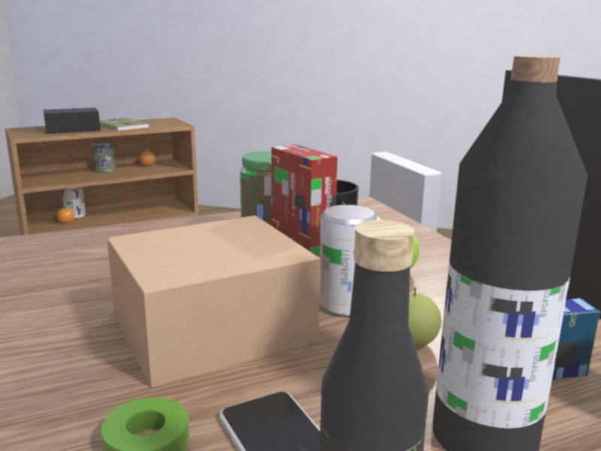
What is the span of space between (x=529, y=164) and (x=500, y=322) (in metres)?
0.115

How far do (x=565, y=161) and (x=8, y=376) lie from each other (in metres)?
0.532

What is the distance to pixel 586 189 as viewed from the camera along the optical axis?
1.085 m

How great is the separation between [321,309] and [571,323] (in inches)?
11.09

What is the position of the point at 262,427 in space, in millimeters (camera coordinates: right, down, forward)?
(-32, 170, 495)

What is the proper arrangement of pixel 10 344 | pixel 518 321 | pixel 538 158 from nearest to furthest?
pixel 538 158, pixel 518 321, pixel 10 344

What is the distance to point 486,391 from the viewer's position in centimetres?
44.3

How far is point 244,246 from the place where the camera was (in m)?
0.641

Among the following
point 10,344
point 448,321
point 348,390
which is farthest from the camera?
point 10,344

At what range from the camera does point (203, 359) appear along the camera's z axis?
578 mm

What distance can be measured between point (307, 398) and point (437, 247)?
0.450 m

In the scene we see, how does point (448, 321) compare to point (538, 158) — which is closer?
point (538, 158)

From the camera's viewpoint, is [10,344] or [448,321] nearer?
[448,321]

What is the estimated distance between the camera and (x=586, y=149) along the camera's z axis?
42.33 inches

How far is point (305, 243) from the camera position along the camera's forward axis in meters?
0.762

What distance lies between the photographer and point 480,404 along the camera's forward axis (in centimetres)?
44.9

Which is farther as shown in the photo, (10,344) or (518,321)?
(10,344)

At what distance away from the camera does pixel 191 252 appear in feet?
2.034

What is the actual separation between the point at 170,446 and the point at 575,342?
0.391 metres

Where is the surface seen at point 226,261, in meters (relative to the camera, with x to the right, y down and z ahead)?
(-0.076, 0.036, 0.600)

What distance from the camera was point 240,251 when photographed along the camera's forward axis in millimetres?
626

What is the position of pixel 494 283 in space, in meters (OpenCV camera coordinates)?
(0.138, 0.041, 0.417)

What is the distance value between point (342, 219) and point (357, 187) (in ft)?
0.922
